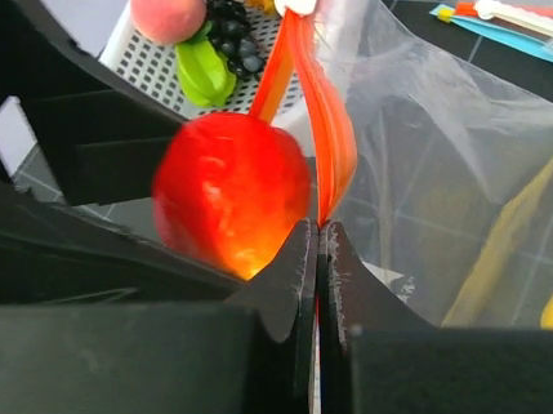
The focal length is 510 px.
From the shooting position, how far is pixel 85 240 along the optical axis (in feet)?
0.421

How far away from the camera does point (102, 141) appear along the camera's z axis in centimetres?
20.0

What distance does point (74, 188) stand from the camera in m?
0.216

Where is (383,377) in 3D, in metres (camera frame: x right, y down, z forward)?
(0.007, 0.011, 0.032)

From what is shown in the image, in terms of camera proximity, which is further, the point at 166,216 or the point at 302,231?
the point at 166,216

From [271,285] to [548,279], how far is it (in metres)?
0.288

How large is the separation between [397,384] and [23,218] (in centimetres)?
11.1

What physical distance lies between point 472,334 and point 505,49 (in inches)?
16.96

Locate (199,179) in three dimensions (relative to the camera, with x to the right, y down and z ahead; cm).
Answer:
(-2.4, -0.9, 16.5)

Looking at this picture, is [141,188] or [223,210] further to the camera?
[141,188]

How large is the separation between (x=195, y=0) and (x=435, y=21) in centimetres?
23.0

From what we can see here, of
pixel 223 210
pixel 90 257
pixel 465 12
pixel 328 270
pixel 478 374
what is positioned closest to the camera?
pixel 478 374

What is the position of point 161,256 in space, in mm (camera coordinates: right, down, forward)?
(-30, 13, 140)

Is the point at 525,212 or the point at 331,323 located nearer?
the point at 331,323

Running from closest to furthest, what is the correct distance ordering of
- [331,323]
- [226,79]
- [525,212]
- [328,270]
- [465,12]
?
[331,323]
[328,270]
[525,212]
[465,12]
[226,79]

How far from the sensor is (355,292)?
0.092 meters

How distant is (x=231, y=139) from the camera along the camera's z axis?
171 mm

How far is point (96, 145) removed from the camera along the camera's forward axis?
0.201m

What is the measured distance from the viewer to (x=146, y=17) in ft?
1.591

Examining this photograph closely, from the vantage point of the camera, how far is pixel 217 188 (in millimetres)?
163

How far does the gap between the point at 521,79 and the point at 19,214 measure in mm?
377

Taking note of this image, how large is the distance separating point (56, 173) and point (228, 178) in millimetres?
87

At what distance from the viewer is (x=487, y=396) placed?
3.1 cm
